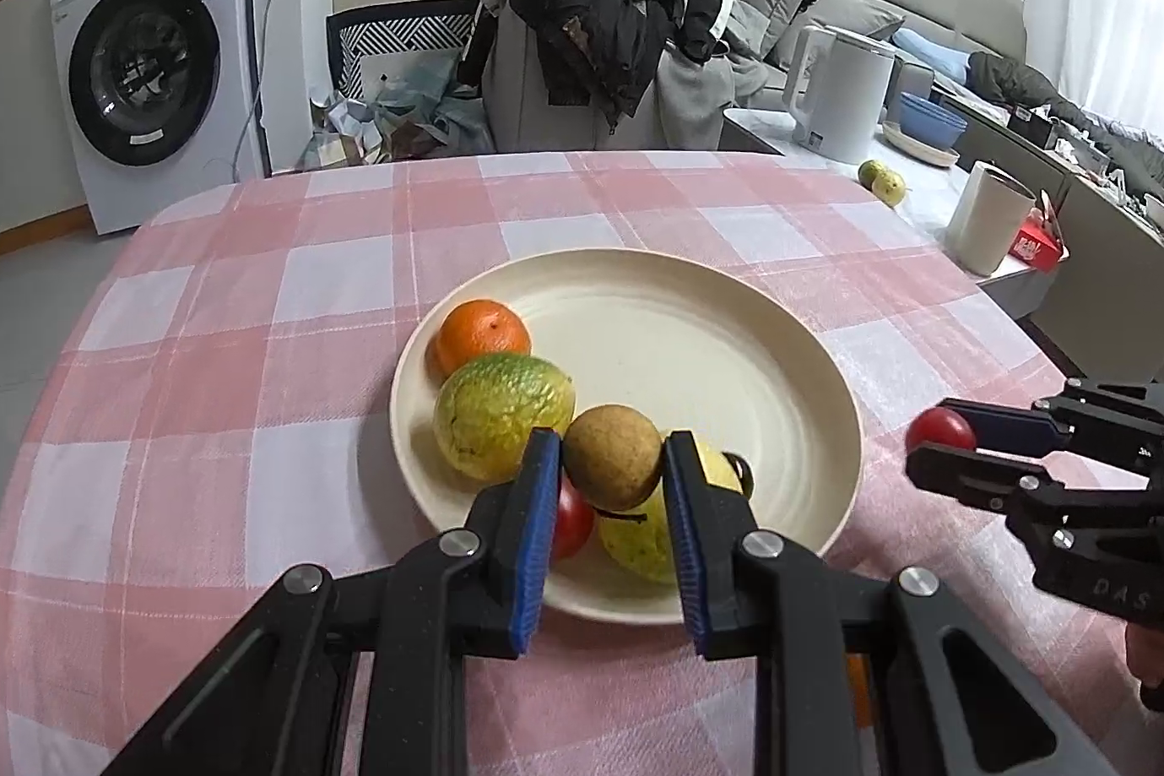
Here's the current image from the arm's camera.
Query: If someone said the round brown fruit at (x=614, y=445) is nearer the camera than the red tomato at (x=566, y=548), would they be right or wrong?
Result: Right
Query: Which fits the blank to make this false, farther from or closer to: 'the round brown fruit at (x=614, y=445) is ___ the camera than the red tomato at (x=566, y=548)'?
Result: Farther from
